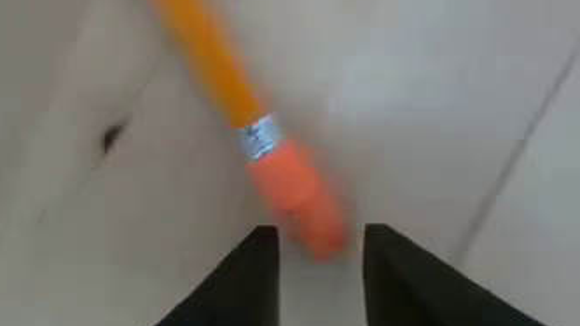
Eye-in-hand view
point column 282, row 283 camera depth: 4.5 inches.
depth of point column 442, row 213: 4.6 inches.
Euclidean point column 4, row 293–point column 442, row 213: 3.4 inches.
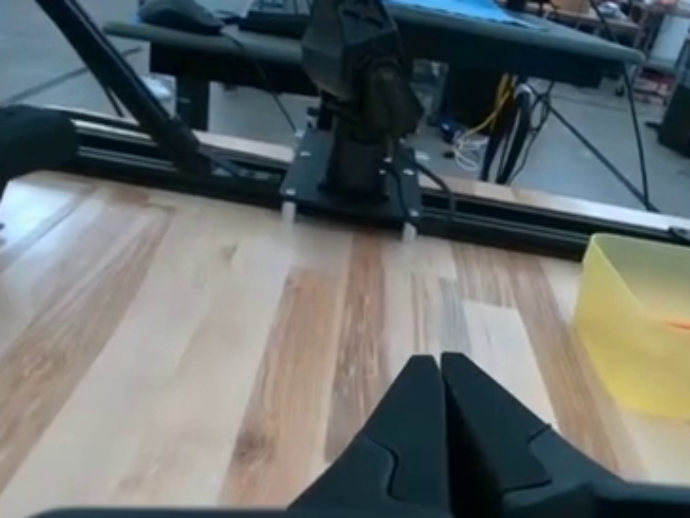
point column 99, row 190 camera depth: 20.9 inches.
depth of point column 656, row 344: 13.6 inches.
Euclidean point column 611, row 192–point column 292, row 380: 136.7 inches.
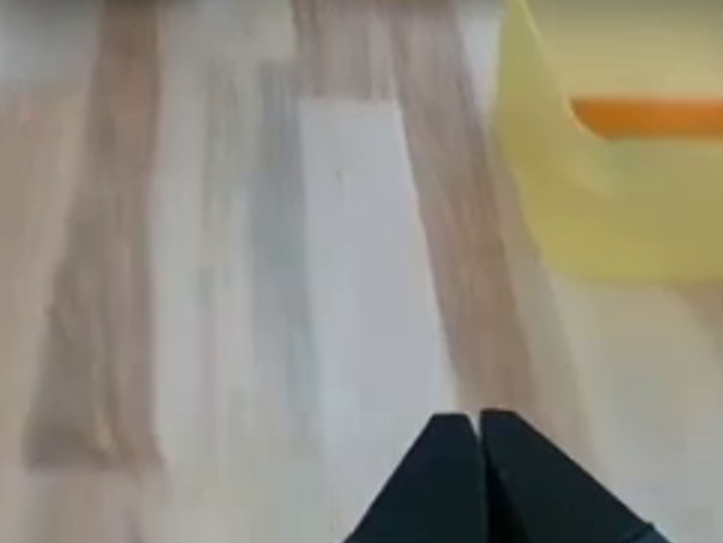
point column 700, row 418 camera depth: 12.5 inches.
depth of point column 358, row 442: 11.6 inches.
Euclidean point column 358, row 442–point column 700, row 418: 4.5 inches.
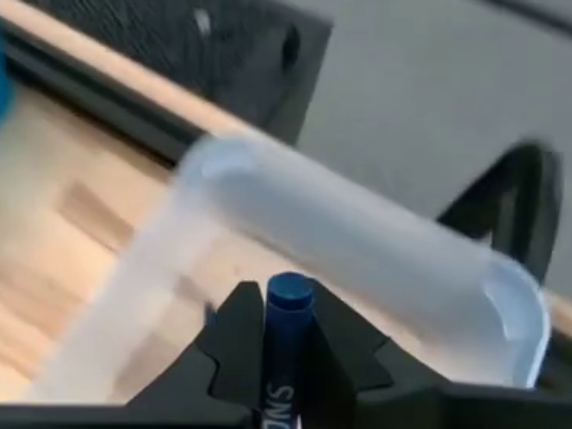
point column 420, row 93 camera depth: 53.1 inches.
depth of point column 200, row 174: 7.1 inches.
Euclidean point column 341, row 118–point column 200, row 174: 44.6 inches.
